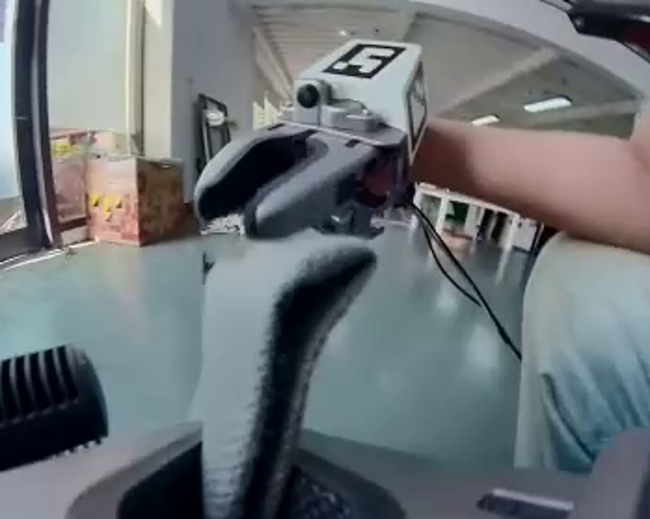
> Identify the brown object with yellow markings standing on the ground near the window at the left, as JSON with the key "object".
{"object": "cardboard box"}
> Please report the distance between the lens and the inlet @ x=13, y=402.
About 0.048 m.
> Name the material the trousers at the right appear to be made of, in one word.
Denim
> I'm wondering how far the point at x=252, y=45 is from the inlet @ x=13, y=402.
They're about 4.316 m apart.
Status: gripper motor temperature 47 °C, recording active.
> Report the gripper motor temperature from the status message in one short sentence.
The gripper motor temperature is 47 °C.
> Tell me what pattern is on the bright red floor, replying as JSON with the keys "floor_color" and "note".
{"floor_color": "grey-green", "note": "The floor is not bright red; it is a plain, shiny grey-green."}
